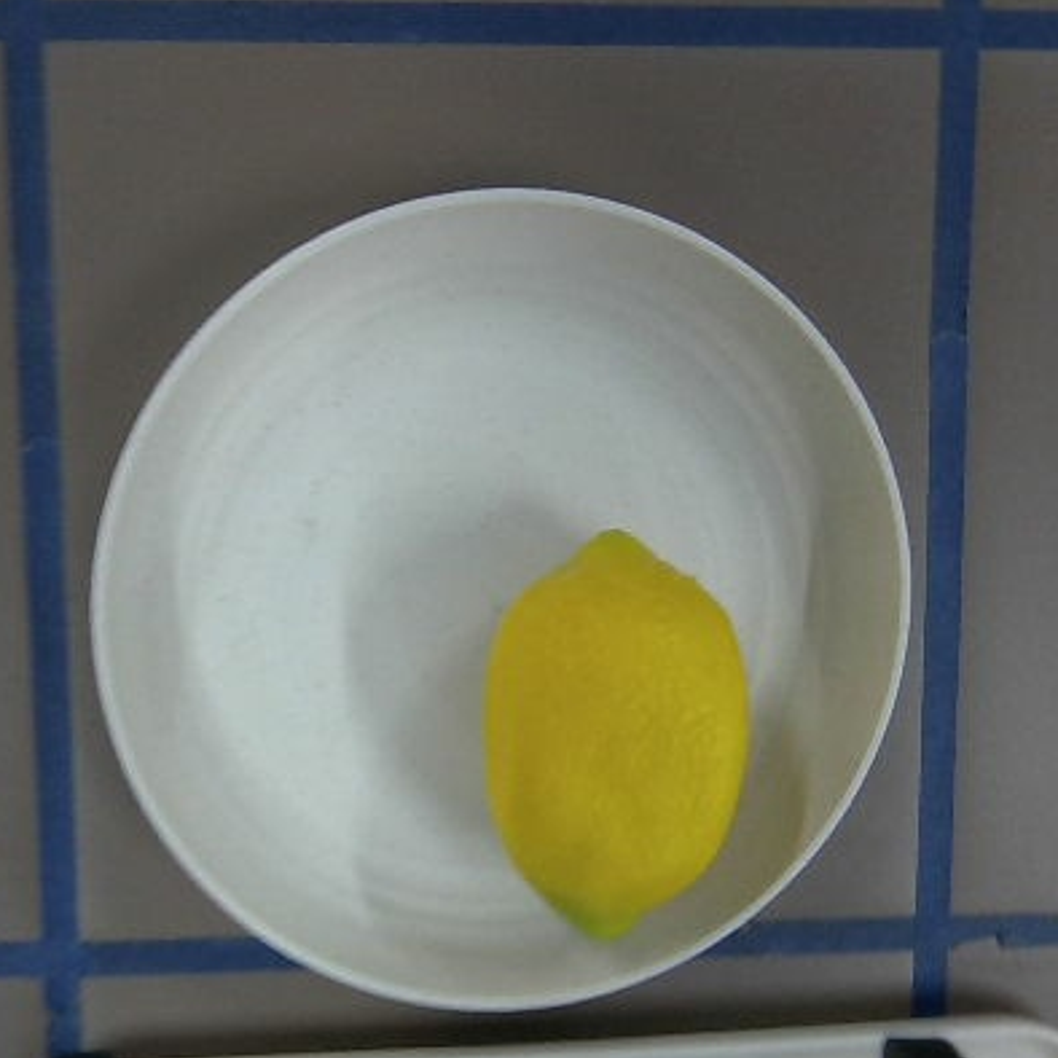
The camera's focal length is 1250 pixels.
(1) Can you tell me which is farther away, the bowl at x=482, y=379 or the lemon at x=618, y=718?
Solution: bowl
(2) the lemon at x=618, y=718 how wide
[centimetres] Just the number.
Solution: 7
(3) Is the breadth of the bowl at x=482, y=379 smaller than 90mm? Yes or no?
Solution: No.
